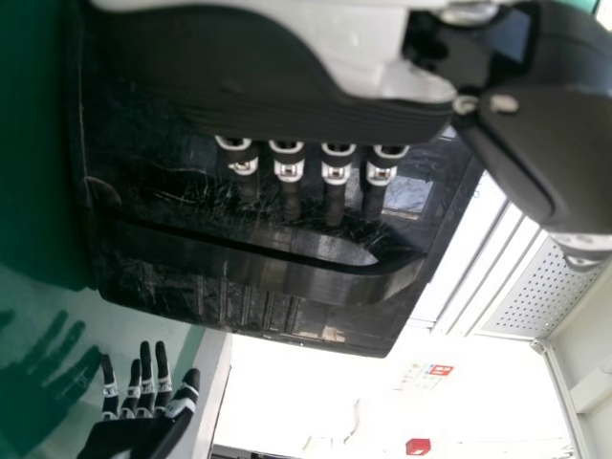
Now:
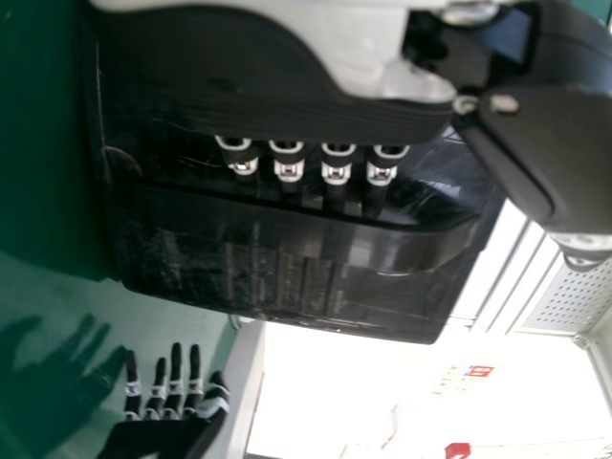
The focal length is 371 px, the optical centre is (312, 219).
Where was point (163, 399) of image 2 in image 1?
[137, 398]
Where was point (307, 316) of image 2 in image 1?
[271, 330]
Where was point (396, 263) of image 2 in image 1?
[350, 298]
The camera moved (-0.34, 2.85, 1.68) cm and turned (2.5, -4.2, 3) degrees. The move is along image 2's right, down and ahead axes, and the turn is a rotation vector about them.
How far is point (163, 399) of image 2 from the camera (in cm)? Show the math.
In image 1: (137, 398)
Lens distortion: too large to triangulate
Depth ≈ 24.1 cm
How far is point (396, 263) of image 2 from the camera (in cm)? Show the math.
In image 1: (350, 298)
Lens distortion: small
Without the rotation = (350, 298) rotated by (-2.5, 4.2, -3) degrees = (383, 313)
Disparity in y = 313 − 263 = 50 px
Pixels from centre = 313 − 219 = 94 px
Depth = (focal length × move down − pixels from centre × move ahead) ÷ disparity = (371 × 2.85 − 94 × 1.68) ÷ 50 = (1057.35 − 157.92) ÷ 50 = 899.43 ÷ 50 = 18.0 cm
